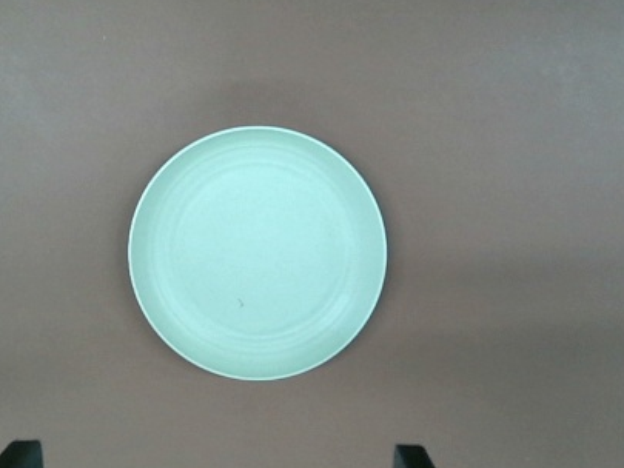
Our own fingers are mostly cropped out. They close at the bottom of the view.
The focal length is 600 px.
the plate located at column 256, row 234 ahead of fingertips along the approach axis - 37.7 centimetres
